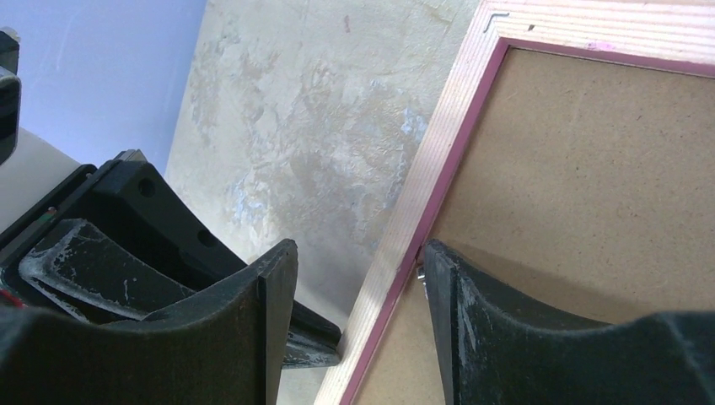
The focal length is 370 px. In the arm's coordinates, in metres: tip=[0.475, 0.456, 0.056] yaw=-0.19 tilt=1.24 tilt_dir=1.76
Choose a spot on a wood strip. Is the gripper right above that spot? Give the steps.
Wood strip: pixel (400, 242)
Where the gripper would land: (390, 248)
Error right in the image ≈ 0.006 m
Error up in the image ≈ 0.002 m
Image right, in the arm's axes = (cos(yaw), sin(yaw)) = (cos(-0.19), sin(-0.19)) = (0.982, -0.189)
Image up, in the arm's axes = (-sin(yaw), cos(yaw)) = (0.189, 0.982)
Move = error right · image right + error up · image up = 0.006 · (0.982, -0.189) + 0.002 · (0.189, 0.982) = (0.006, 0.001) m
New position = tip + move = (0.475, 0.456) + (0.006, 0.001) = (0.481, 0.457) m
Length of the move = √(0.006² + 0.001²) = 0.006 m
Lined up (within 0.02 m)? 0.006 < 0.02, so yes
